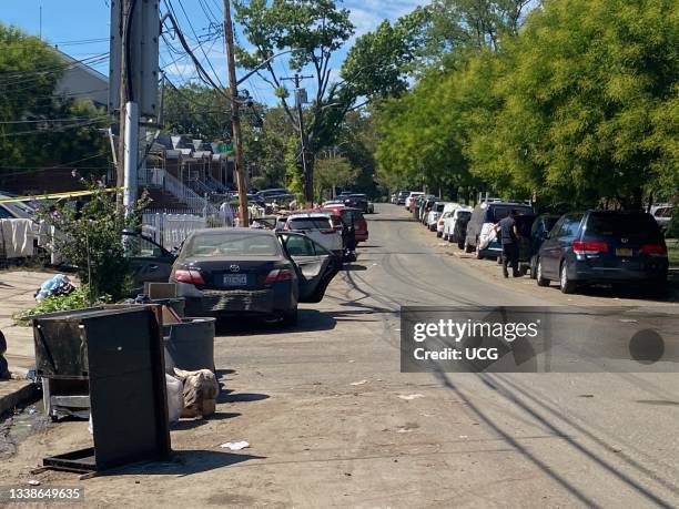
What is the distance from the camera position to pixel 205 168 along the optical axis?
243 ft

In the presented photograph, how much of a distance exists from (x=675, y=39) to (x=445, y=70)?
3907 cm

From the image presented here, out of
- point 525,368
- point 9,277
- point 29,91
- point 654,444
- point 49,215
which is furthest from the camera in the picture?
point 29,91

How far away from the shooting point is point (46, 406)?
8.59m

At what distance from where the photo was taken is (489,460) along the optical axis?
23.4 feet

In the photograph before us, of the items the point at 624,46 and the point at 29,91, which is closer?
the point at 624,46

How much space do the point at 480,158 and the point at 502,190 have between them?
1852mm

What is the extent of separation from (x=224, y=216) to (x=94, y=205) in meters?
24.6

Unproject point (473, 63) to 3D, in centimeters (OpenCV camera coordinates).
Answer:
(599, -855, 4331)

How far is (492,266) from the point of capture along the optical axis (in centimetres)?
3058

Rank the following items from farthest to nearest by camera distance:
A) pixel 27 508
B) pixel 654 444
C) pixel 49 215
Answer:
pixel 49 215, pixel 654 444, pixel 27 508

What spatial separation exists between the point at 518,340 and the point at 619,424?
390 cm

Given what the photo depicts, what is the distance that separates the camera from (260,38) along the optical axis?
6378 centimetres

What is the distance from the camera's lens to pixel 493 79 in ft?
109

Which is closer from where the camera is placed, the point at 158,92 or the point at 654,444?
the point at 654,444

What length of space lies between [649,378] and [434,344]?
298 centimetres

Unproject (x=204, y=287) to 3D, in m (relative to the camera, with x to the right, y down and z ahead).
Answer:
(-1.96, 0.48, 14.05)

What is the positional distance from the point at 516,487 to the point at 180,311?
17.7 feet

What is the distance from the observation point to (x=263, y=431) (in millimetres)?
8219

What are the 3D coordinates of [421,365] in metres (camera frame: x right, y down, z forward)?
(0.97, 1.31, 11.45)

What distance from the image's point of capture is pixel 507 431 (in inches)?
316

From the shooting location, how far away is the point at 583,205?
30891 mm

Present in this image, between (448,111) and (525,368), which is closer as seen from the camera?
(525,368)
